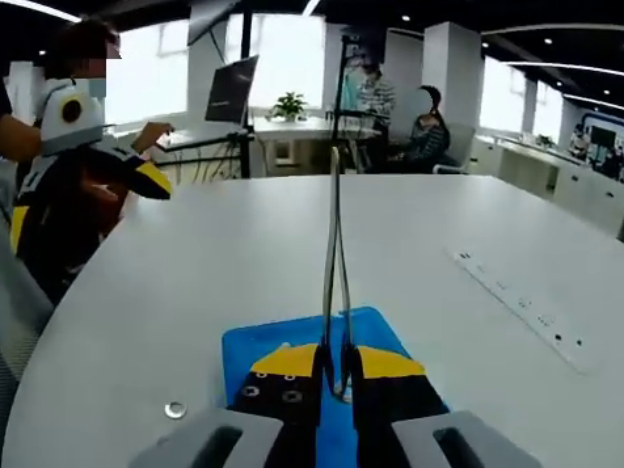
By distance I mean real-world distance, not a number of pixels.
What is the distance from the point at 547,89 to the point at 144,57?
8.032 meters

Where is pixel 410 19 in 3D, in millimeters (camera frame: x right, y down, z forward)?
(1498, -3460, 3238)

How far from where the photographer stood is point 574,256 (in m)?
0.357

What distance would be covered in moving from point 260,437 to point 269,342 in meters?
0.151

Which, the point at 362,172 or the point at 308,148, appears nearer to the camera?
the point at 362,172

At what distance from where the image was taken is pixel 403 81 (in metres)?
3.956

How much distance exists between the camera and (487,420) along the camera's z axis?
0.149 m

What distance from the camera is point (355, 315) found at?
0.700ft

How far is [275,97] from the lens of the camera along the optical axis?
394.4 cm

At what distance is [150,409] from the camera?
0.163m

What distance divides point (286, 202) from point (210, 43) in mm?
4429

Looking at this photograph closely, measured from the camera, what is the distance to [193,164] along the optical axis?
4.174m

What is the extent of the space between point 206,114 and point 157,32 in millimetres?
4116

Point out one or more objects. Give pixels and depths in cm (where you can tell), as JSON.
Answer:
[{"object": "container", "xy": [257, 346], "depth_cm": 19.4}, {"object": "tweezers", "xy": [334, 257]}]

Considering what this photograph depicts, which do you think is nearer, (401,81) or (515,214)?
(515,214)

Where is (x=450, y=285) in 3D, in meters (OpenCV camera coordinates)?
(0.176, 0.068, 0.319)

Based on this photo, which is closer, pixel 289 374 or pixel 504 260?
pixel 289 374

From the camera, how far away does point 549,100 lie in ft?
12.735
